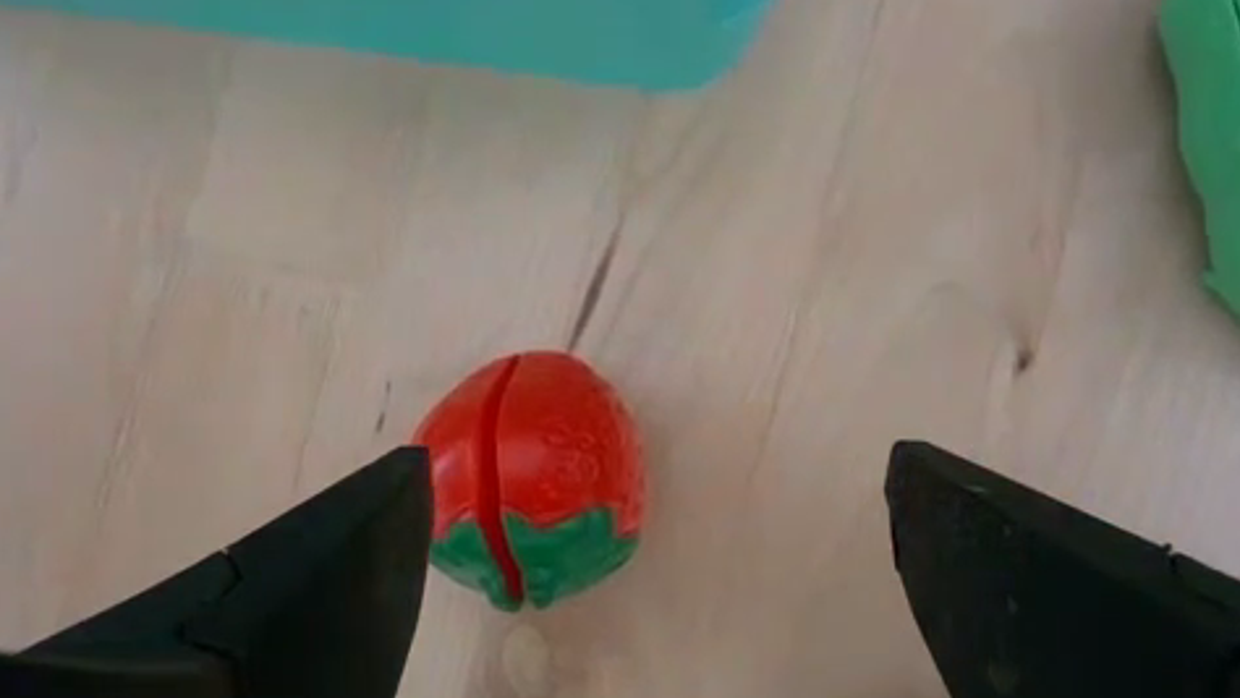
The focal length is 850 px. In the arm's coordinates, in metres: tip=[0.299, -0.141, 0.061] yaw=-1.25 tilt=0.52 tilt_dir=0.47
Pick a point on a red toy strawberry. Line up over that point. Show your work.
Red toy strawberry: pixel (529, 435)
Spot straight below the gripper: (640, 484)
Gap right in the picture ≈ -0.018 m
Gap up in the picture ≈ 0.008 m
Picture right, in the arm's axes = (cos(yaw), sin(yaw)) = (cos(-1.25), sin(-1.25)) = (0.315, -0.949)
Picture up, in the arm's axes = (-sin(yaw), cos(yaw)) = (0.949, 0.315)
Move = gap right · picture right + gap up · picture up = -0.018 · (0.315, -0.949) + 0.008 · (0.949, 0.315) = (0.002, 0.020) m
Target = tip + move = (0.299, -0.141) + (0.002, 0.020) = (0.301, -0.121) m
Distance to move = √(0.002² + 0.020²) = 0.02010 m
Lined up to begin with (within 0.02 m)? 0.02010 ≥ 0.02, so no
